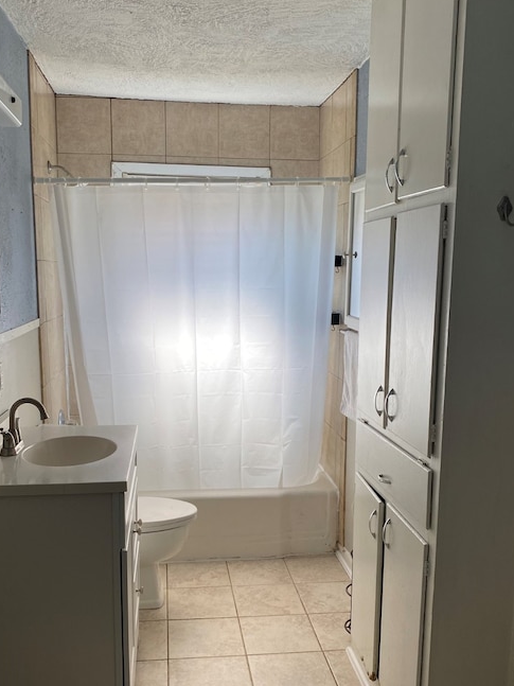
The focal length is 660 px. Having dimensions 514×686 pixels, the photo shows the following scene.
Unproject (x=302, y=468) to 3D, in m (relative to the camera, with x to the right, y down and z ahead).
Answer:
(0.24, 0.67, 3.49)

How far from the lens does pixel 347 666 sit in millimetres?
2485

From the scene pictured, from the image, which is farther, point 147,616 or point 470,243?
point 147,616

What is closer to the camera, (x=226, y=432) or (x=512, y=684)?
(x=512, y=684)

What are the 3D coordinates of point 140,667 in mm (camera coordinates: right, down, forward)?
(-451, 1254, 2464)

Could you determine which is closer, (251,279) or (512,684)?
(512,684)

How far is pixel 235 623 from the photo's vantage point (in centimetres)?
278

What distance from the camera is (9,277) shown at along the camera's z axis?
8.37 ft

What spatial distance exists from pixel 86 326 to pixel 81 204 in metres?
0.58

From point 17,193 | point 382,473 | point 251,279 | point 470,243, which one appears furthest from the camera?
point 251,279

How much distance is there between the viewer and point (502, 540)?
1.78 m

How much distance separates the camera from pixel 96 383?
324 centimetres

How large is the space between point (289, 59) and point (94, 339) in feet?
5.22

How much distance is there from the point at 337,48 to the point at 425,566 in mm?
2187

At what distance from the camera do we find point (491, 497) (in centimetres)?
176

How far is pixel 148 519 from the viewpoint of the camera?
2.79 meters

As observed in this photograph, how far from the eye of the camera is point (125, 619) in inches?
75.3

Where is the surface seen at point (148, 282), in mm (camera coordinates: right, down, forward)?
(-532, -295, 3230)

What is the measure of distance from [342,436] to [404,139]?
72.5 inches

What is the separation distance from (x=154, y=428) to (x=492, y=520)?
1952mm

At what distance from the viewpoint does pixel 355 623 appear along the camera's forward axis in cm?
243

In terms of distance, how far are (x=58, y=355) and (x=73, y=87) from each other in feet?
4.69

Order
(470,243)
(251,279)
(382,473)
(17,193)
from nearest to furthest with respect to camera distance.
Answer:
1. (470,243)
2. (382,473)
3. (17,193)
4. (251,279)
